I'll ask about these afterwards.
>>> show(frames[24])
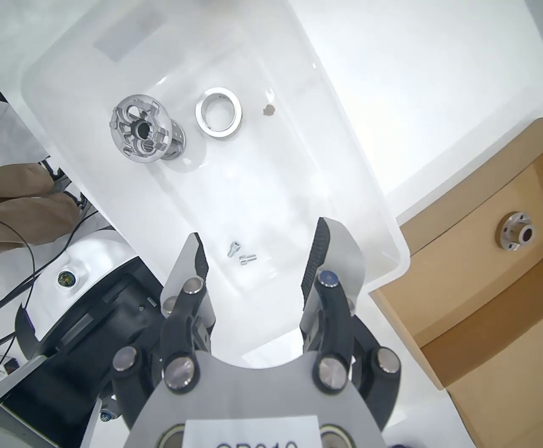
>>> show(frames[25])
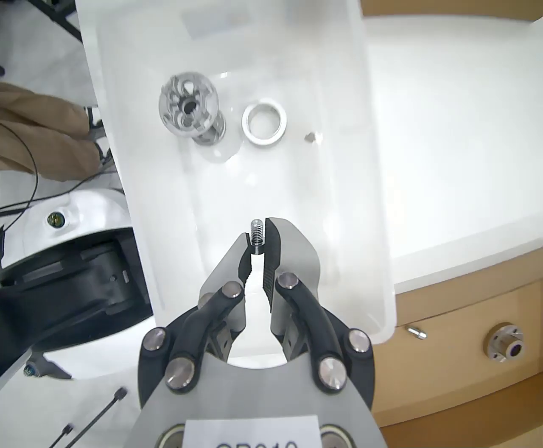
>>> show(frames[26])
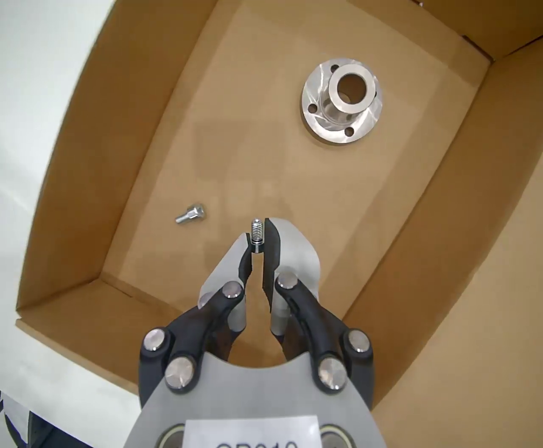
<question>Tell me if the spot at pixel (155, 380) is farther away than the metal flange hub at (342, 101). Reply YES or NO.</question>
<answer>NO</answer>
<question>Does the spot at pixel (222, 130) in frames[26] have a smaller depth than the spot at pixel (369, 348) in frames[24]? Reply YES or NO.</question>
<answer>NO</answer>
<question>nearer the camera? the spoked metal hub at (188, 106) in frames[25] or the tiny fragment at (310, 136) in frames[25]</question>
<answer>the spoked metal hub</answer>
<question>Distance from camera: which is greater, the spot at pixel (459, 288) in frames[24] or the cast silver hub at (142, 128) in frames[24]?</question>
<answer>the spot at pixel (459, 288) in frames[24]</answer>
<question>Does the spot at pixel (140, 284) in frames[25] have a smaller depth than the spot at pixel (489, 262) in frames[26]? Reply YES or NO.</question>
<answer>NO</answer>
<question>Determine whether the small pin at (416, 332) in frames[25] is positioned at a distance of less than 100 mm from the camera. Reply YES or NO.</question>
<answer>NO</answer>
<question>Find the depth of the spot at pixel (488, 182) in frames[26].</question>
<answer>around 101 mm</answer>
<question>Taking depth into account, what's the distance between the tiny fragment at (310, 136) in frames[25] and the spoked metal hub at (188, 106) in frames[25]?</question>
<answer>around 132 mm</answer>
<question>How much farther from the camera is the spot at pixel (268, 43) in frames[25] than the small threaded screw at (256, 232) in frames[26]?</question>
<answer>89 mm</answer>
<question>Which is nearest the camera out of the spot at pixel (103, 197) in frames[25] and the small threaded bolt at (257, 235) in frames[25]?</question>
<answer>the small threaded bolt at (257, 235) in frames[25]</answer>
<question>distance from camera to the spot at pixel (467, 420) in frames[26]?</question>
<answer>around 94 mm</answer>
